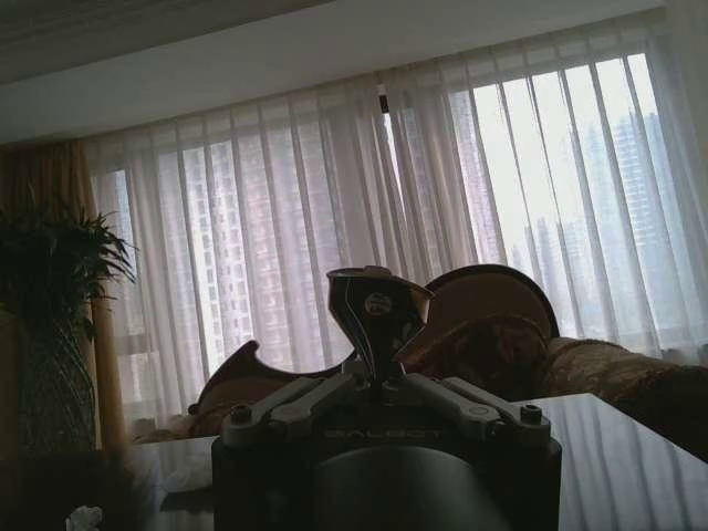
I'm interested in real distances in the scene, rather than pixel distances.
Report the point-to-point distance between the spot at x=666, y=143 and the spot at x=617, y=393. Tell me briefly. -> Roughly 205 centimetres in a straight line.
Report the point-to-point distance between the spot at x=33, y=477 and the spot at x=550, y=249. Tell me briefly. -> Roughly 245 centimetres in a straight line.
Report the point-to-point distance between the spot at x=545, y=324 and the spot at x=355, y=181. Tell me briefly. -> Roughly 137 centimetres in a straight line.
